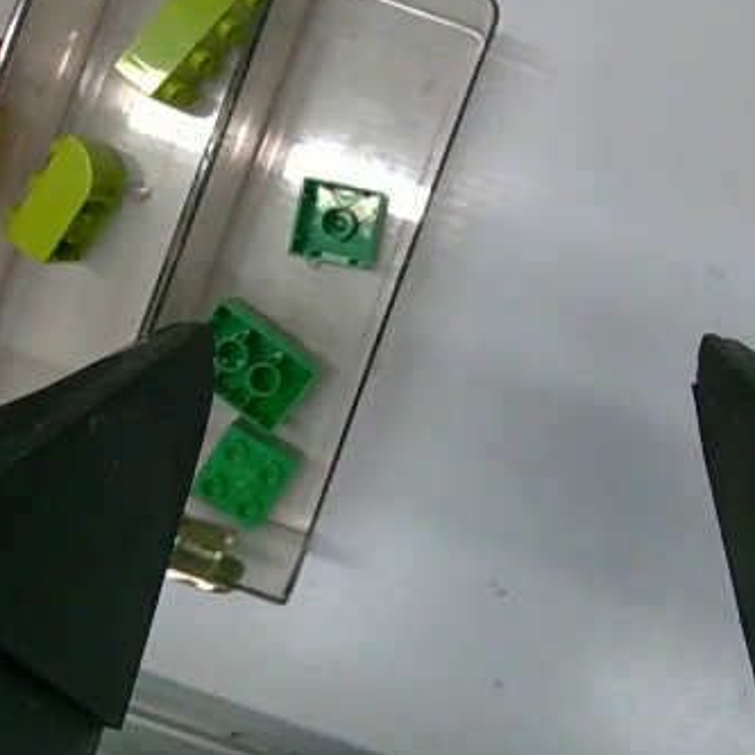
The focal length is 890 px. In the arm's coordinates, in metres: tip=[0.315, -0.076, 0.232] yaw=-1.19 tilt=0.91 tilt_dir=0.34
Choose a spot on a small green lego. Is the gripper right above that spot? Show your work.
Small green lego: pixel (80, 187)
Spot straight below the gripper: (442, 302)
Offset right in the image ≈ -0.137 m
Offset up in the image ≈ 0.043 m
Image right, in the arm's axes = (cos(yaw), sin(yaw)) = (cos(-1.19), sin(-1.19)) = (0.372, -0.928)
Image up, in the arm's axes = (-sin(yaw), cos(yaw)) = (0.928, 0.372)
Move = offset right × image right + offset up × image up = -0.137 × (0.372, -0.928) + 0.043 × (0.928, 0.372) = (-0.011, 0.143) m
New position = tip + move = (0.315, -0.076) + (-0.011, 0.143) = (0.304, 0.067) m
Distance to move = √((-0.011)² + 0.143²) = 0.143 m
Lined up (within 0.02 m)? 0.143 ≥ 0.02, so no
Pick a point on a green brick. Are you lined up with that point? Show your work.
Green brick: pixel (250, 468)
Spot straight below the gripper: (442, 302)
Offset right in the image ≈ -0.074 m
Offset up in the image ≈ -0.065 m
Image right, in the arm's axes = (cos(yaw), sin(yaw)) = (cos(-1.19), sin(-1.19)) = (0.372, -0.928)
Image up, in the arm's axes = (-sin(yaw), cos(yaw)) = (0.928, 0.372)
Move = offset right × image right + offset up × image up = -0.074 × (0.372, -0.928) + (-0.065) × (0.928, 0.372) = (-0.088, 0.044) m
New position = tip + move = (0.315, -0.076) + (-0.088, 0.044) = (0.227, -0.032) m
Distance to move = √((-0.088)² + 0.044²) = 0.098 m
Lined up (within 0.02 m)? 0.098 ≥ 0.02, so no
